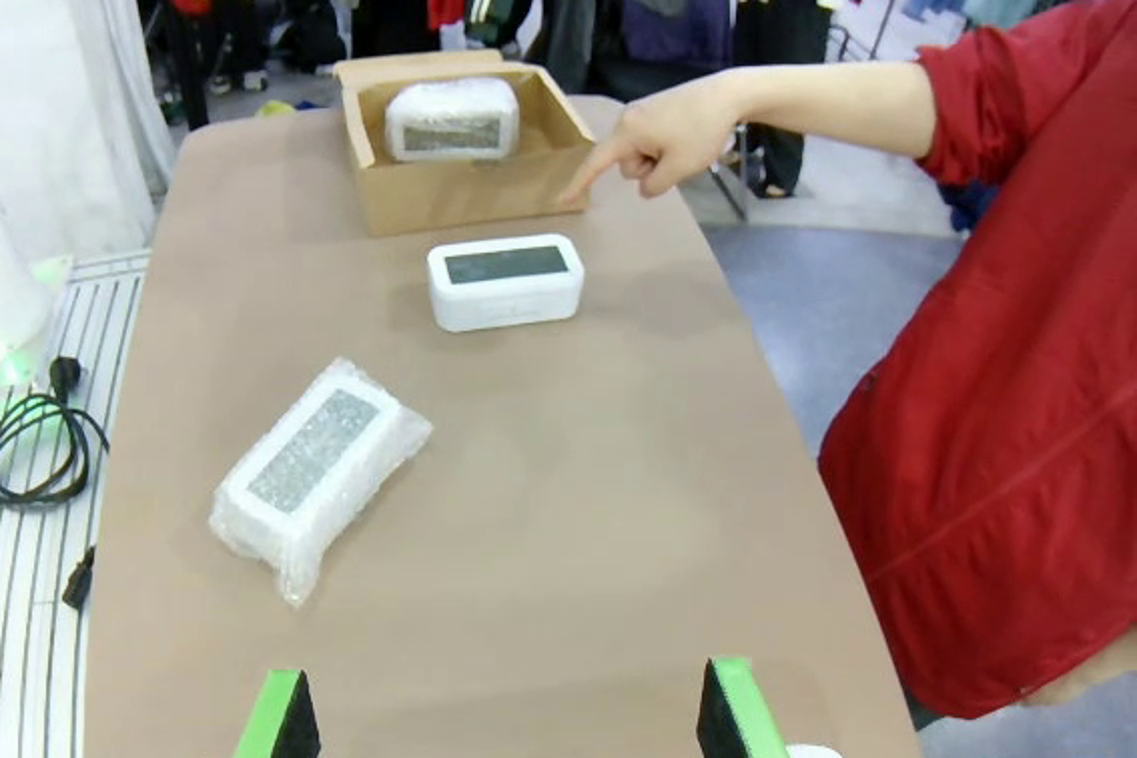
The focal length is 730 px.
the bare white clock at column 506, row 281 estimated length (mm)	139
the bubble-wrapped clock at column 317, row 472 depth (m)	0.50
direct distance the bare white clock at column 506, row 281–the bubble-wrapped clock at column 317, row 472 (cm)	25
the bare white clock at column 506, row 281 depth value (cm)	63
